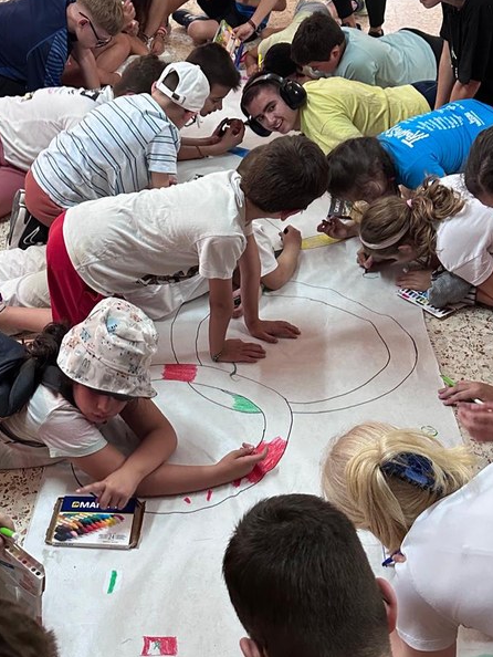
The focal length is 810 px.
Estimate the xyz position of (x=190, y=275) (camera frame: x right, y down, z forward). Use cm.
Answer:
(-16, -15, 231)

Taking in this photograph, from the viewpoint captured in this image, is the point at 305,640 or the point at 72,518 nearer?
the point at 305,640

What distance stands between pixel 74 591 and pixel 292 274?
1252mm

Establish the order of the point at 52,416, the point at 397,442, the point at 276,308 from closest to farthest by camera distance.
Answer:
the point at 397,442 < the point at 52,416 < the point at 276,308

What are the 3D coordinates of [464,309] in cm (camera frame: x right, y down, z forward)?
(62, -6, 234)

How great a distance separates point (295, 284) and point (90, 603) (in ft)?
4.02

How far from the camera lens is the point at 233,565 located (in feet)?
3.12

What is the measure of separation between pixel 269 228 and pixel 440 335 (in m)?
0.66

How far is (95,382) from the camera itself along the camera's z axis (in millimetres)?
1552

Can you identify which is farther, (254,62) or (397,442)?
(254,62)

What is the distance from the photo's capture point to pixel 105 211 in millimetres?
1976

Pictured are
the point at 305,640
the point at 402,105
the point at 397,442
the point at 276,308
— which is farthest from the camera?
the point at 402,105

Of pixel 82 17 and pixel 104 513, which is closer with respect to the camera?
pixel 104 513

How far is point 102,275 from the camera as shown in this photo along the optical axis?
2.00 metres

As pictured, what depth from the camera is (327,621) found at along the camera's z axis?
90 centimetres

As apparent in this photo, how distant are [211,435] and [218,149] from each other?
154 centimetres

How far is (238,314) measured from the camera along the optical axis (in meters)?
2.29

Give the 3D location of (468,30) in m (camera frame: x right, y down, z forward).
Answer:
(0.74, -1.00, 2.71)

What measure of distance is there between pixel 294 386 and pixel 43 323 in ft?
2.17

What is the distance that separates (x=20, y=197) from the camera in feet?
8.14

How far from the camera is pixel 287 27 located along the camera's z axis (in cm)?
386

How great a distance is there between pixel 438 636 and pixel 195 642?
1.55 ft

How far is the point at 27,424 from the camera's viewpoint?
1641 mm
